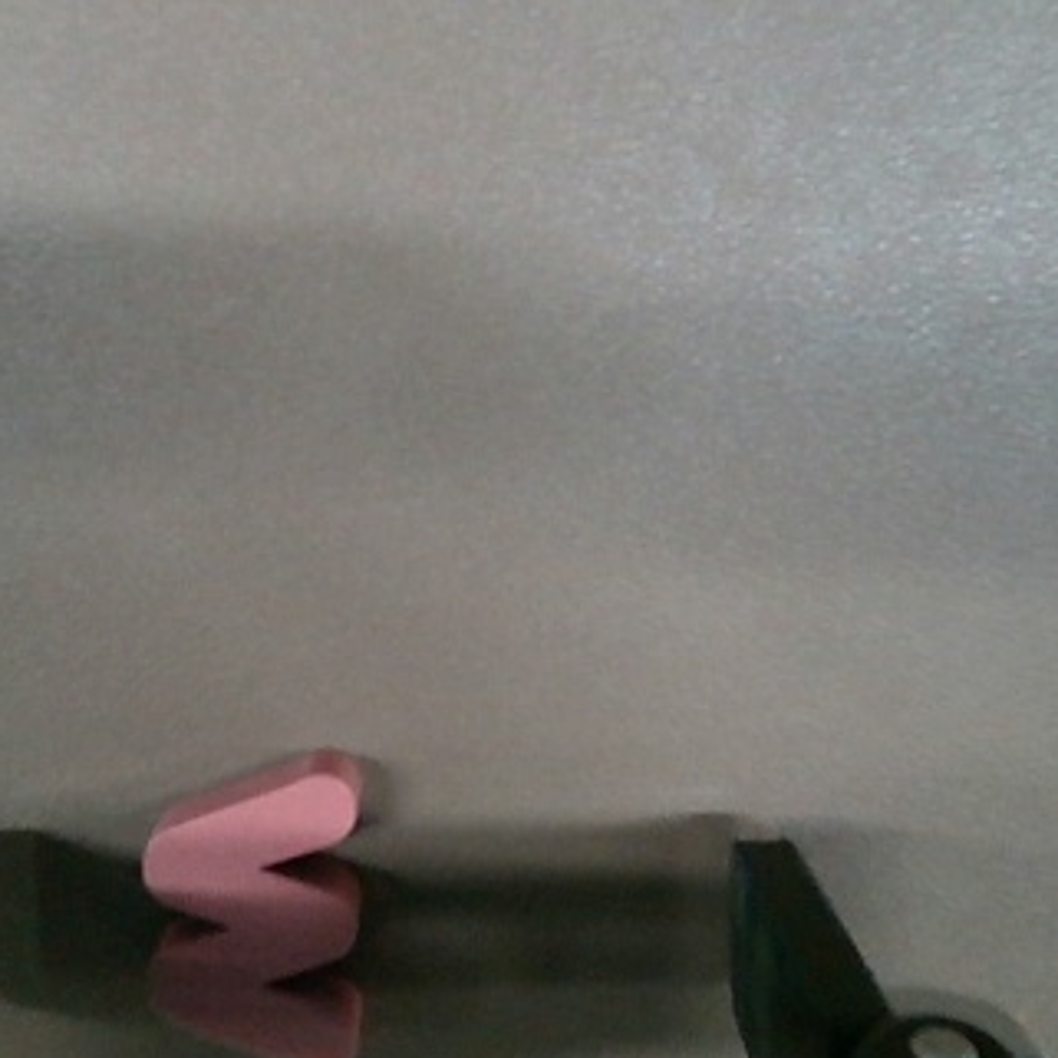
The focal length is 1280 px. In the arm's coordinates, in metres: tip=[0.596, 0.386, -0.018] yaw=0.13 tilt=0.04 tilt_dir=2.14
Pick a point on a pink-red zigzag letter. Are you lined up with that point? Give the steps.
Pink-red zigzag letter: at (255, 871)
Where the gripper would land: (358, 861)
Error right in the image ≈ -0.010 m
Error up in the image ≈ 0.008 m
Image right, in the arm's axes = (cos(yaw), sin(yaw)) = (cos(0.13), sin(0.13)) = (0.992, 0.130)
Image up, in the arm's axes = (-sin(yaw), cos(yaw)) = (-0.130, 0.992)
Move = error right × image right + error up × image up = -0.010 × (0.992, 0.130) + 0.008 × (-0.130, 0.992) = (-0.011, 0.007) m
Goal = tip + move = (0.596, 0.386) + (-0.011, 0.007) = (0.585, 0.393) m
Distance to move = √((-0.011)² + 0.007²) = 0.013 m
Lined up (within 0.02 m)? 0.013 < 0.02, so yes
